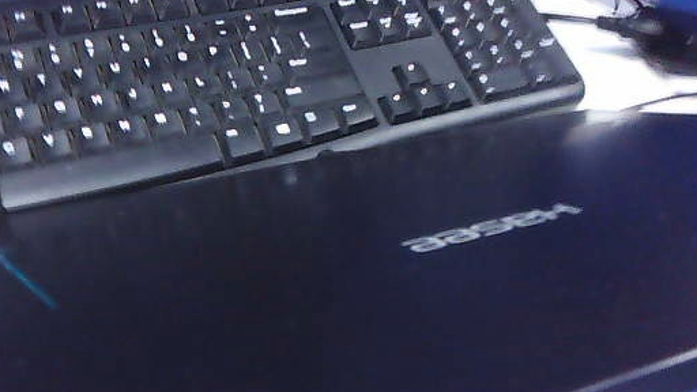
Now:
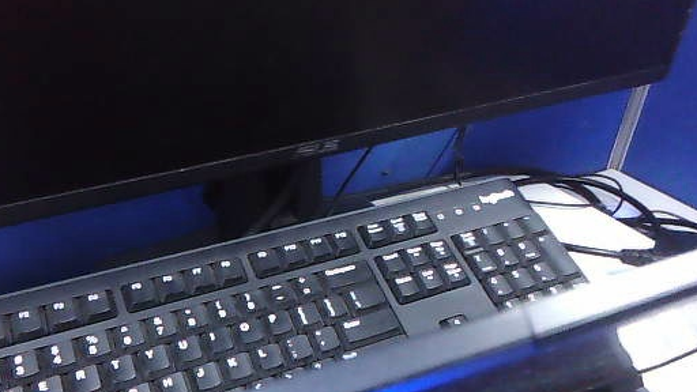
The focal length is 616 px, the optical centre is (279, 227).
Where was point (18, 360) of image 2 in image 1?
out of view
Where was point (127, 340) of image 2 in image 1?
[55, 58]
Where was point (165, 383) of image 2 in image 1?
[94, 101]
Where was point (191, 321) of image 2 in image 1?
[125, 46]
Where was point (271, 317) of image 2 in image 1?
[212, 50]
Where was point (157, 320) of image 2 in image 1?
[88, 42]
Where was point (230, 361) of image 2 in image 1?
[166, 87]
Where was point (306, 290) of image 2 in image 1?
[252, 27]
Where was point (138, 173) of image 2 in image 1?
out of view
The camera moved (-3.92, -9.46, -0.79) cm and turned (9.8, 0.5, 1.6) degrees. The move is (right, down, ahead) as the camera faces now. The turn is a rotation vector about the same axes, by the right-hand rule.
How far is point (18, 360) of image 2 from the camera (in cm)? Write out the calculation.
Match in image 1: out of view, so can't triangulate
Depth ≈ 34.2 cm
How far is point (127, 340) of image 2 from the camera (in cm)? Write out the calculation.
Match in image 1: (55, 58)
Lens distortion: small
With the camera's turn undone = (55, 58) rotated by (-9.8, -0.5, -1.6) degrees = (53, 173)
Disparity in y = 173 - 340 = -167 px
Pixels from centre = 173 - 227 = -54 px
Depth = (focal length * move down - pixels from centre * move ahead) / disparity = (616 * (-9.46) - (-54) * (-0.79)) / (-167) = (-5827.36 - 42.66) / (-167) = -5870.02 / (-167) = 35.1 cm
